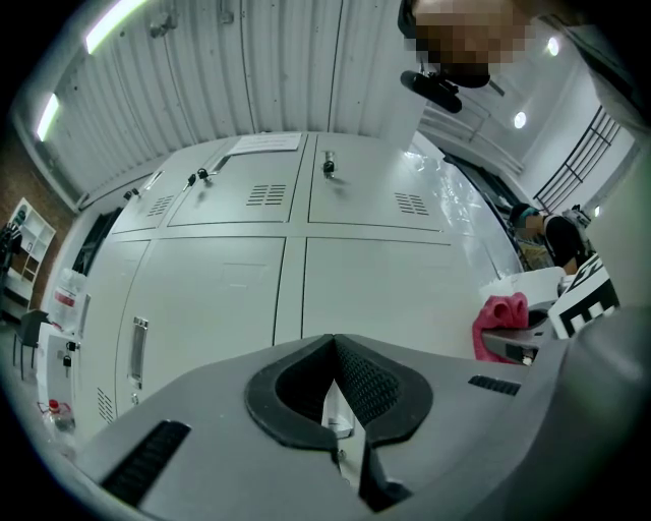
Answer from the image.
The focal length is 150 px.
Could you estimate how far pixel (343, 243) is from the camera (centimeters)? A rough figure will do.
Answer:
22 cm
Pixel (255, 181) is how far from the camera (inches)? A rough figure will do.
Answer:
11 in
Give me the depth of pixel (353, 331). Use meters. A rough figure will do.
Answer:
0.17 m
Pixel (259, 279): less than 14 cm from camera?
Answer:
no
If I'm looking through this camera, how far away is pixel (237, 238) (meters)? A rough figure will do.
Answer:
0.22 m
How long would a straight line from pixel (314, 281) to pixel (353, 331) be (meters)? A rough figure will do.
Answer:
0.08 m
